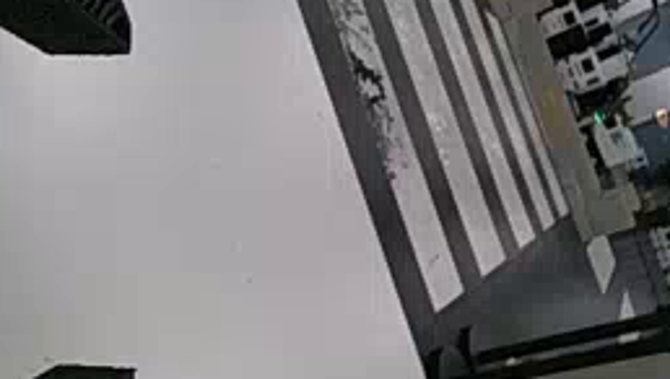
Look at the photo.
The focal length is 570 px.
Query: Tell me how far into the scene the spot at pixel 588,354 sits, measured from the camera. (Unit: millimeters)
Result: Close to 2019 mm.
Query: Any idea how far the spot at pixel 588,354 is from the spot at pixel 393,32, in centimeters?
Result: It comes to 198.9 cm.
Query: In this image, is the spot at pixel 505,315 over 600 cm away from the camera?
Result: no
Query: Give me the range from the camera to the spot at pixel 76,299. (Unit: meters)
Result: It's roughly 0.302 m from the lens.
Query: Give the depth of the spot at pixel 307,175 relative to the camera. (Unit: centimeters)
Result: About 53.2 cm.
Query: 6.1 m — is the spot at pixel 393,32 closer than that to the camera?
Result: yes
